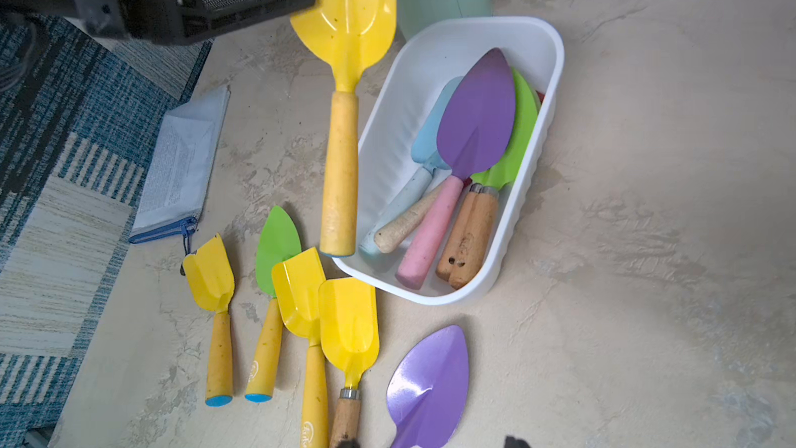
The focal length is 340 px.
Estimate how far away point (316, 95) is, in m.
0.479
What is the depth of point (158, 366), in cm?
46.0
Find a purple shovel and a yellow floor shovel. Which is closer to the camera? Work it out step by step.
Purple shovel: at (426, 394), depth ≈ 30.6 cm
Yellow floor shovel: at (209, 273), depth ≈ 44.2 cm
Comparison: 30.6 < 44.2
Answer: purple shovel
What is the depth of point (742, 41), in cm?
29.0
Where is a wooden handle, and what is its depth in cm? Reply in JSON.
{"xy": [470, 257], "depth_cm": 28.2}
